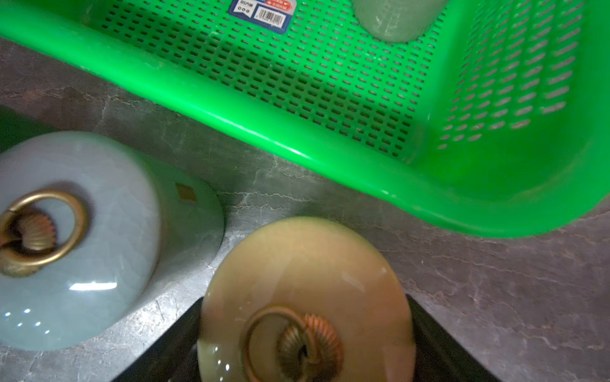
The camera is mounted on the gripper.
Figure out whether the bright green basket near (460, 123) lies left or right of the hand.
(A) left
(B) right
Answer: (B) right
At what distance from the camera does the bright green basket appear?
(A) 7.1 centimeters
(B) 1.6 centimeters
(C) 15.0 centimeters
(D) 3.4 centimeters
Answer: (C) 15.0 centimeters
Camera frame question: should the TCP go up or down to point at the bright green basket?
(A) down
(B) up
Answer: (B) up
